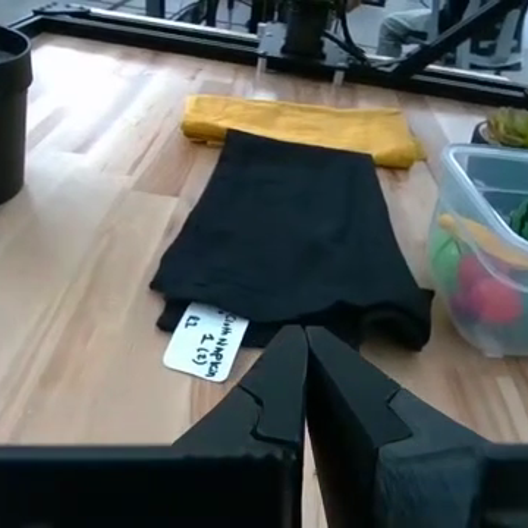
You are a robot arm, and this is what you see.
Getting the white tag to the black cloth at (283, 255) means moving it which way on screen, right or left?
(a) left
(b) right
b
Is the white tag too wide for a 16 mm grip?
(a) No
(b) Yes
b
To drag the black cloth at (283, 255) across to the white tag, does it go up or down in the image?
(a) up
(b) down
b
